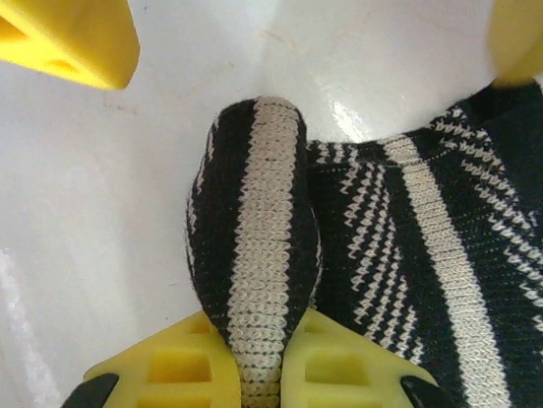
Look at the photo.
> From the camera's point of view, is the spot at pixel (177, 295) more than 15 centimetres away? Write 1 for yes and 0 for no.
0
> Estimate how far from the lens the spot at pixel (511, 68) is. No need to be exact. Write numbers in words.
seven centimetres
> Next, the distance between the spot at pixel (366, 327) and the spot at pixel (395, 27). No need to be exact. Write numbers in words.
ten centimetres
> Which one is farther, camera-wise: the spot at pixel (172, 290) or the spot at pixel (395, 27)?
the spot at pixel (395, 27)
> Are the camera and the spot at pixel (225, 90) separated by more than 24 centimetres? Write 1 for yes and 0 for no.
0
